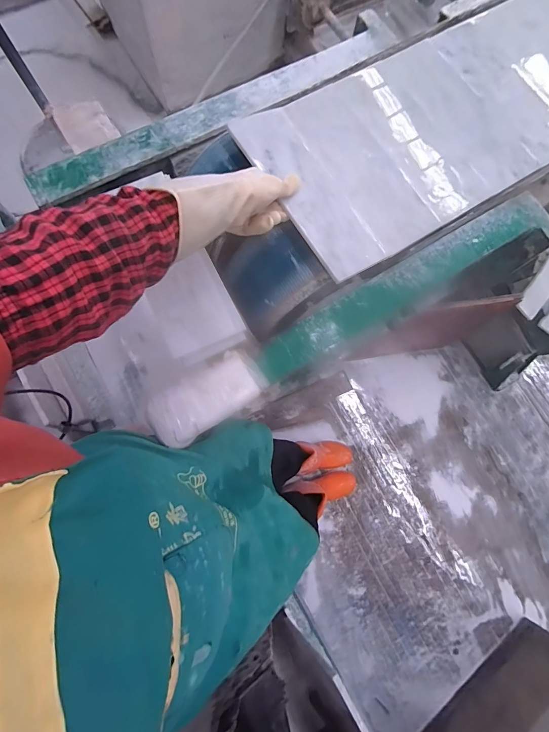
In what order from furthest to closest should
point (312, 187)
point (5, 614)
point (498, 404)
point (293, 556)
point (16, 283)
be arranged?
point (498, 404) > point (293, 556) > point (312, 187) > point (16, 283) > point (5, 614)

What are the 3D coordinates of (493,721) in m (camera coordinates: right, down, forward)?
(0.573, 0.930, 0.908)

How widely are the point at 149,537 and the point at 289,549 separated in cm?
40.5

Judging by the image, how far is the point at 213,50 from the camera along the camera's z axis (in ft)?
4.09

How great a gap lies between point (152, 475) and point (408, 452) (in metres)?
1.00

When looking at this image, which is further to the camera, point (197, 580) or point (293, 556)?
point (293, 556)

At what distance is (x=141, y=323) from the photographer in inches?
49.81

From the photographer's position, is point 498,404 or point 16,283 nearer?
point 16,283

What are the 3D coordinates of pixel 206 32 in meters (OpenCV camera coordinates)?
(-0.231, -1.141, 1.188)

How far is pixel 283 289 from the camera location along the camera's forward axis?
21.23 inches

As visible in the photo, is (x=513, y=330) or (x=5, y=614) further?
(x=513, y=330)

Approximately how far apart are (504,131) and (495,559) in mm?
1198

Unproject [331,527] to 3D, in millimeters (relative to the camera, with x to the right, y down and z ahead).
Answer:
(188, 528, 1133)

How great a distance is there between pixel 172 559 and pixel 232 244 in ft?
1.54

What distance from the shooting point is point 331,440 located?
1.17 meters

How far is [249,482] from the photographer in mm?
607

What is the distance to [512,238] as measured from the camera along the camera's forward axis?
0.56m

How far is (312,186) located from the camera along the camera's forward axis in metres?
0.52

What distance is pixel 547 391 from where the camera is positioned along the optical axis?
1.26m

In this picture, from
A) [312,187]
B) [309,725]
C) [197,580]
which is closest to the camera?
[197,580]

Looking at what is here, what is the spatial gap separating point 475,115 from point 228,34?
3.595 ft

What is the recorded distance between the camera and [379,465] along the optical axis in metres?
1.18

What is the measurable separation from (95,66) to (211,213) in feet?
5.24
